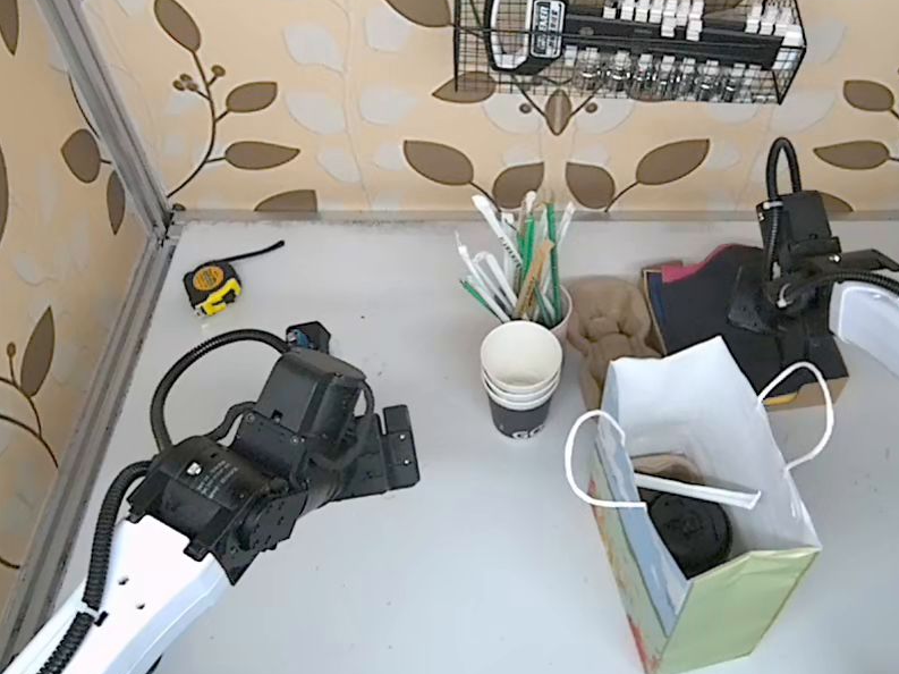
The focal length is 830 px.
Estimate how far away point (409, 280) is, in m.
0.891
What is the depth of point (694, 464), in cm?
89.4
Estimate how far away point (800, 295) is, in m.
0.732
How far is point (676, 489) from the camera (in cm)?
79.9
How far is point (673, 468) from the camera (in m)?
0.907
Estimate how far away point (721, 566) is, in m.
0.633
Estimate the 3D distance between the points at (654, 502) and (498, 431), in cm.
24.3
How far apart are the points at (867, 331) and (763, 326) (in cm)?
23.5
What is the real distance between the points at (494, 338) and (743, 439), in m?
0.291
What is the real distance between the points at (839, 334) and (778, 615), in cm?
26.0
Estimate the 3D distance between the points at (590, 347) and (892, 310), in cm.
41.7
